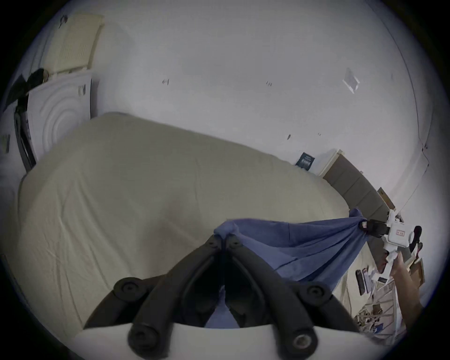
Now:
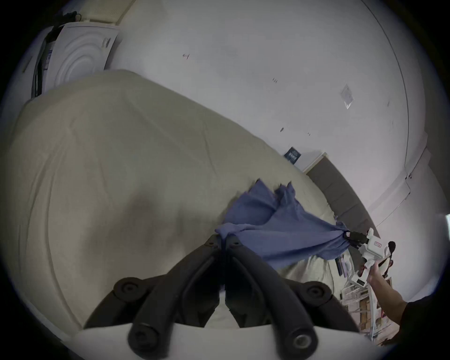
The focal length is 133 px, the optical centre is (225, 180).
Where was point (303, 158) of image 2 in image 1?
[317, 162]
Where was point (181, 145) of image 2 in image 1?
[166, 217]
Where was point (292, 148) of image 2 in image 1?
[304, 154]
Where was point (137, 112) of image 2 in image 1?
[118, 182]
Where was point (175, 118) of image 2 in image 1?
[160, 173]
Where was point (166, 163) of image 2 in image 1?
[152, 249]
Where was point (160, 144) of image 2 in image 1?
[143, 224]
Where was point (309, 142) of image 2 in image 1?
[321, 143]
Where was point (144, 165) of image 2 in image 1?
[132, 257]
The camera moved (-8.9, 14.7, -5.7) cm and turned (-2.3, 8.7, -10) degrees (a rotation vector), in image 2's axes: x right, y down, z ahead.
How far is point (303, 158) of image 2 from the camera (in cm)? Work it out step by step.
Match in image 1: (317, 162)
Lens distortion: too large to triangulate
Depth by eye ≈ 127.8 cm
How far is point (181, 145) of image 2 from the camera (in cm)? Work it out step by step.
Match in image 1: (166, 217)
Lens distortion: too large to triangulate
Depth by eye ≈ 34.5 cm
